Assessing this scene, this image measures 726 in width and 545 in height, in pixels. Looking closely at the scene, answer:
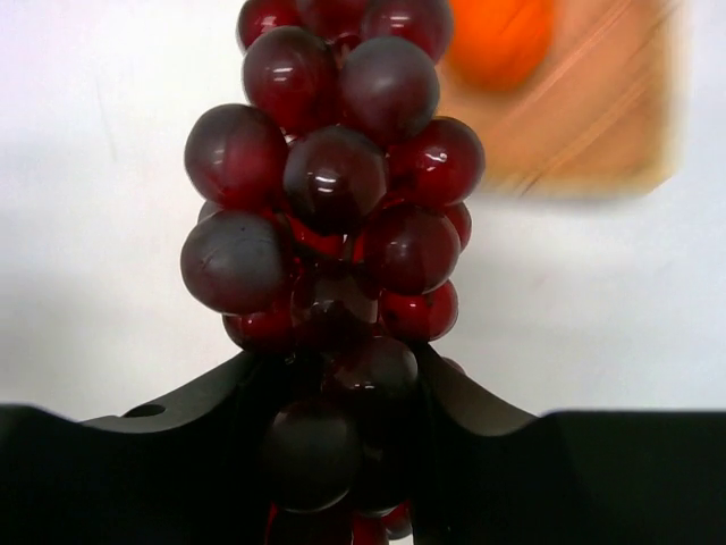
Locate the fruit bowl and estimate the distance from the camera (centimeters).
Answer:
[601,125], 26.0 centimeters

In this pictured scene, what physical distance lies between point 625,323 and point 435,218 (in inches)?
10.21

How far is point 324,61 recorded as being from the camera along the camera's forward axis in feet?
0.299

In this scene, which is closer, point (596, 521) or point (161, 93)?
point (596, 521)

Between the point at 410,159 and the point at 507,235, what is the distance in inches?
8.74

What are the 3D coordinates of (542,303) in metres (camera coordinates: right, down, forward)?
(0.124, 0.017, 0.306)

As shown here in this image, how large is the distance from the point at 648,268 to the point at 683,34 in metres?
0.138

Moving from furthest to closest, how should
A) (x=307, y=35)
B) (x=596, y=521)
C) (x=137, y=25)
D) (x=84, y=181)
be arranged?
(x=84, y=181) > (x=137, y=25) > (x=307, y=35) > (x=596, y=521)

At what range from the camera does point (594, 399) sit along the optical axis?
31.4 cm

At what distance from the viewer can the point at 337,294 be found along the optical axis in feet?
0.310

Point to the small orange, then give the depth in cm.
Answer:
[499,39], 22.7 cm

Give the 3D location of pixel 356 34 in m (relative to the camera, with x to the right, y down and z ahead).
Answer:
(-0.002, -0.056, 0.101)

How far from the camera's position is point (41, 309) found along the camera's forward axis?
403mm

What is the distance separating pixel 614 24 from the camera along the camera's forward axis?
0.818 ft

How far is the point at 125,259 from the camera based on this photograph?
14.58 inches

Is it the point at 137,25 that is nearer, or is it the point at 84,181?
the point at 137,25

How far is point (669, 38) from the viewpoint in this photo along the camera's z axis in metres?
0.252

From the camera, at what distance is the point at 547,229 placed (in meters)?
0.294

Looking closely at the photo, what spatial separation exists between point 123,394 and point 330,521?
14.85 inches
